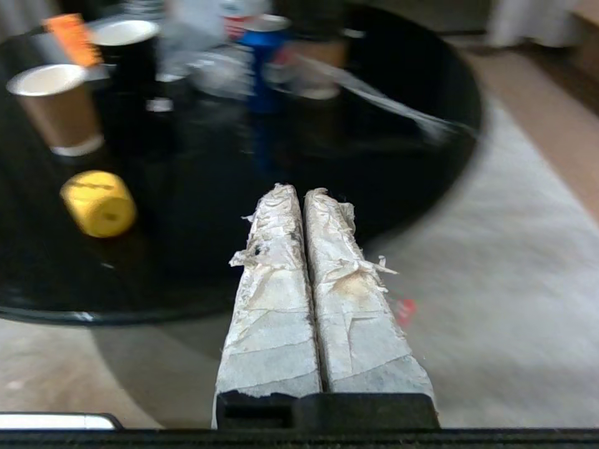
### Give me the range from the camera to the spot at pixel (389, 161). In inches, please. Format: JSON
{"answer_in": 19.5}

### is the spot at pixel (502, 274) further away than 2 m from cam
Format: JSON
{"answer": false}

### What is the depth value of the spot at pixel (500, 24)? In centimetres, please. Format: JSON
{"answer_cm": 159.1}

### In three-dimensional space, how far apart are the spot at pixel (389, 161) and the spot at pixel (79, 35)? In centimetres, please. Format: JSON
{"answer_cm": 67.8}

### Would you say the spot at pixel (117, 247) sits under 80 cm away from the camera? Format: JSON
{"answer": true}

